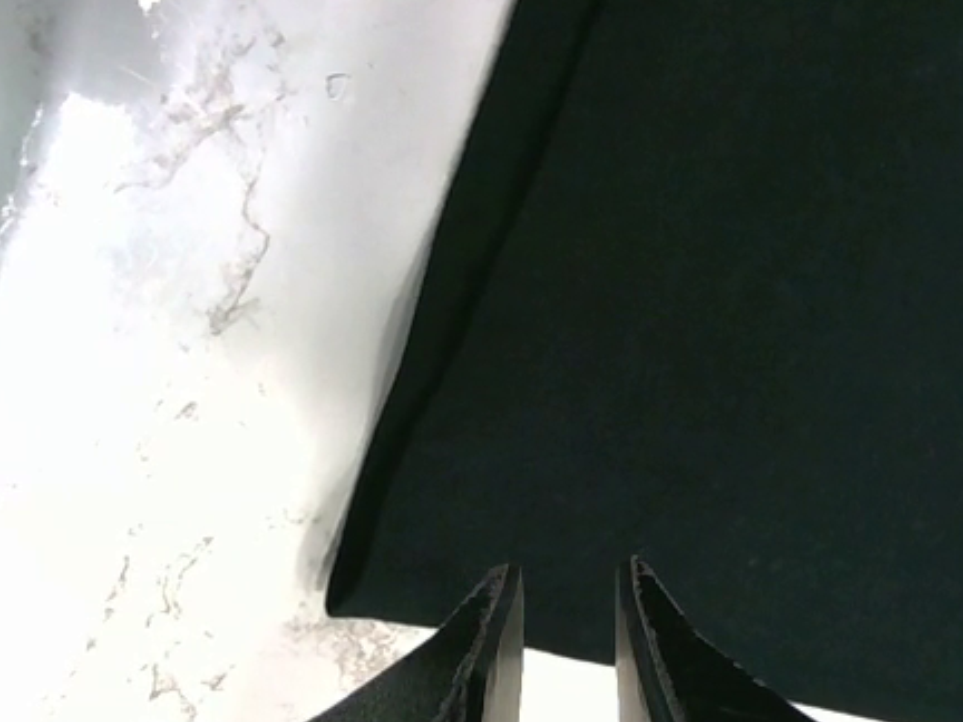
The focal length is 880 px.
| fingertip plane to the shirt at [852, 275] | 8.0 centimetres |
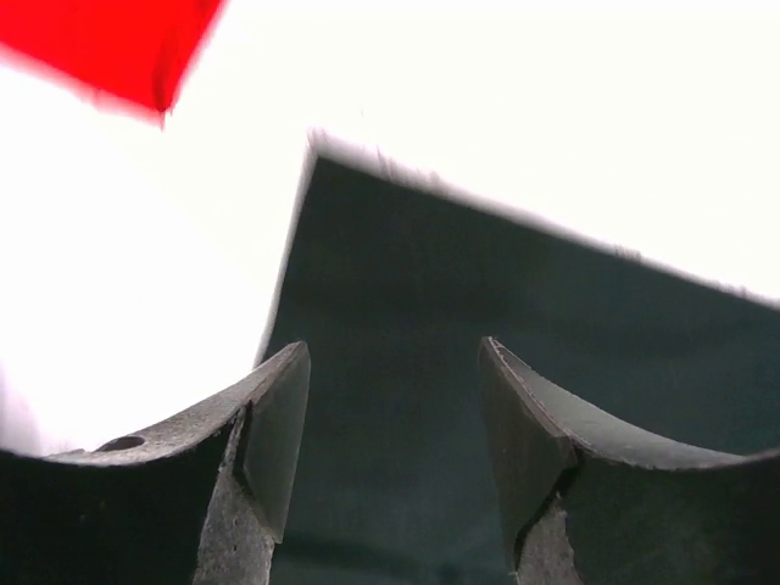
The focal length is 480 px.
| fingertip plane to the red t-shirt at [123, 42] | 6.6 centimetres |
